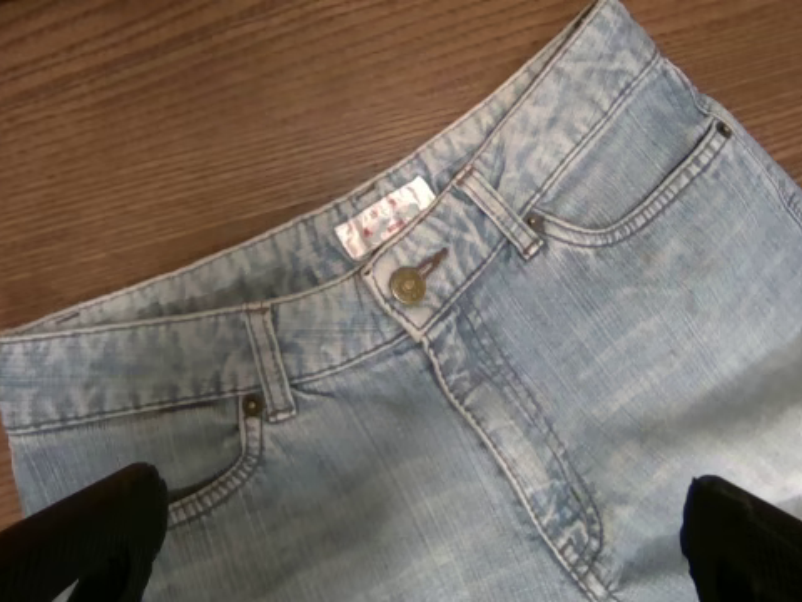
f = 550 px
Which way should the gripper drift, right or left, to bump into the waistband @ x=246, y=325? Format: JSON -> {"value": "left"}
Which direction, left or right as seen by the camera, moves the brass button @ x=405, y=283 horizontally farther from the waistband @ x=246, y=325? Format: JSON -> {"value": "right"}
